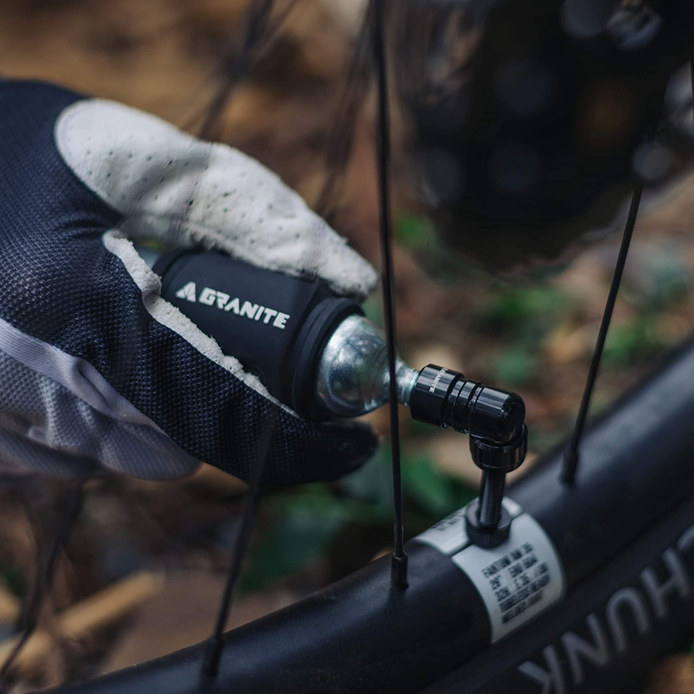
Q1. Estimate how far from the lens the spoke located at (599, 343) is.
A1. About 30.5cm

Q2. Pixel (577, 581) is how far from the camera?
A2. About 31.6cm

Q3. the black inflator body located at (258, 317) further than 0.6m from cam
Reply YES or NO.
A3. NO

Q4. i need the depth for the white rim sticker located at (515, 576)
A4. About 30.4cm

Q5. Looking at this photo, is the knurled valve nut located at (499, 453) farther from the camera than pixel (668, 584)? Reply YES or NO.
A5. NO

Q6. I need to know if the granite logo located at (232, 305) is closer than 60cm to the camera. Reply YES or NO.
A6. YES

